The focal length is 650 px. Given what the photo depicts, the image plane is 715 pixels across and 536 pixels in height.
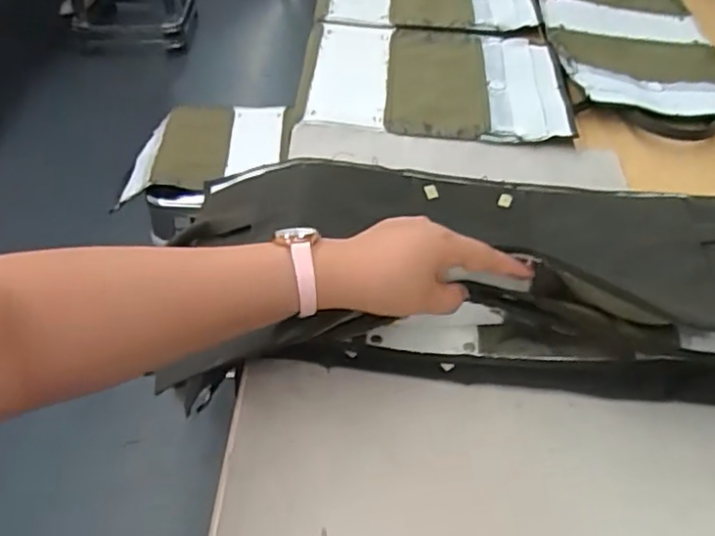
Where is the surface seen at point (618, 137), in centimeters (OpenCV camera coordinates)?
(30.6, -15.3, 74.7)

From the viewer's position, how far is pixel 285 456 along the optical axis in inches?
17.85

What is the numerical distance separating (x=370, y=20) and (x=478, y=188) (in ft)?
1.301

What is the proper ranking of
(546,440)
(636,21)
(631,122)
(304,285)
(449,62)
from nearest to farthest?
1. (304,285)
2. (546,440)
3. (631,122)
4. (449,62)
5. (636,21)

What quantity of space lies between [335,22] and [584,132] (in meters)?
0.378

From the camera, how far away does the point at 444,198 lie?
2.030 feet

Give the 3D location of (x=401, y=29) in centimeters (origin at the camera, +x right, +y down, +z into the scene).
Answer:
(6.1, -32.6, 89.2)

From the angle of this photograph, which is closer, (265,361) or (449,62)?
(265,361)

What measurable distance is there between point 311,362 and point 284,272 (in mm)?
112

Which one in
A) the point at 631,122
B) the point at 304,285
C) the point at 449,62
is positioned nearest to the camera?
the point at 304,285

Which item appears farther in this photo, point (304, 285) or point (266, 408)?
point (266, 408)

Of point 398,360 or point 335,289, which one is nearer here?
point 335,289

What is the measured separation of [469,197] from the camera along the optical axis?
24.48 inches

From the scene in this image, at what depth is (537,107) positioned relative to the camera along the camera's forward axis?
76.9 cm

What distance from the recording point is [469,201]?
619mm

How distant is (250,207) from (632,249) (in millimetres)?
341

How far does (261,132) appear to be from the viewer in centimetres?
126.6

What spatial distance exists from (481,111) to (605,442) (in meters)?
0.419

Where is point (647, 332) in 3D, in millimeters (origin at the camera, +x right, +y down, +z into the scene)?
(214, 47, 468)

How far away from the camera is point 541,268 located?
0.472 m

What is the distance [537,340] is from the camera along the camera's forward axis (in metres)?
0.521

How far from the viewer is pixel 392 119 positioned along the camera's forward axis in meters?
0.750

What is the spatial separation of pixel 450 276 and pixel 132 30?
2175 millimetres
